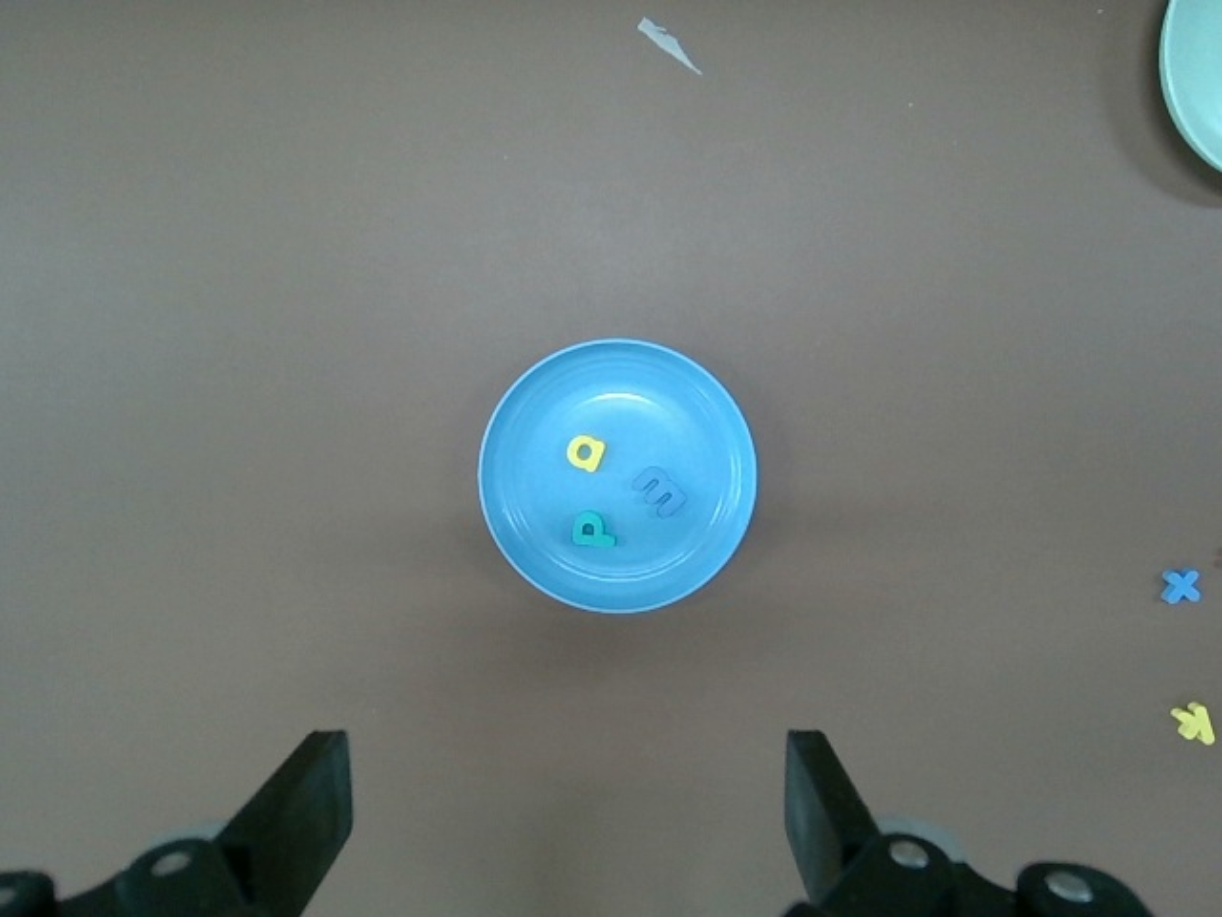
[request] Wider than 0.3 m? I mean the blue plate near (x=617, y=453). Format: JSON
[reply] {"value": false}
